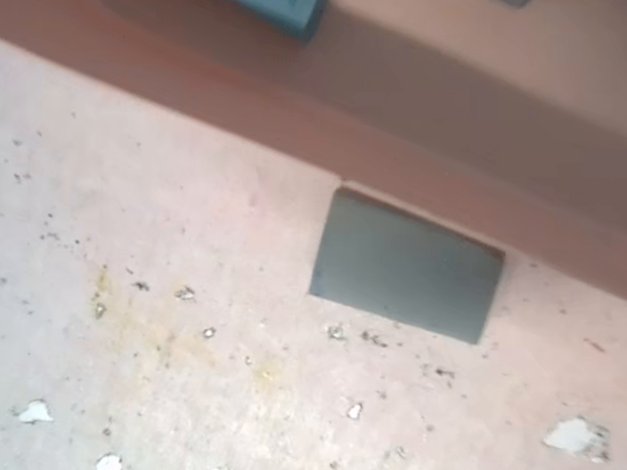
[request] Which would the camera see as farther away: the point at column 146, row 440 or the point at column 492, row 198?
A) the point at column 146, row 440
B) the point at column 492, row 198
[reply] A
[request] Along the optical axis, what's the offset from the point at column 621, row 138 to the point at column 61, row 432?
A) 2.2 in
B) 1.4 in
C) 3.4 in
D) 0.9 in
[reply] B
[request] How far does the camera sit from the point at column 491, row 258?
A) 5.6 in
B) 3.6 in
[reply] A
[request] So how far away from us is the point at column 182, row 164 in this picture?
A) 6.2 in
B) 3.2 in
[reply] A
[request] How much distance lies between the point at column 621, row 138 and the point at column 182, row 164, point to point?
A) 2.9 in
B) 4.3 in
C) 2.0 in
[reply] B
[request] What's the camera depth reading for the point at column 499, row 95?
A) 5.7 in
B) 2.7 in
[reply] A
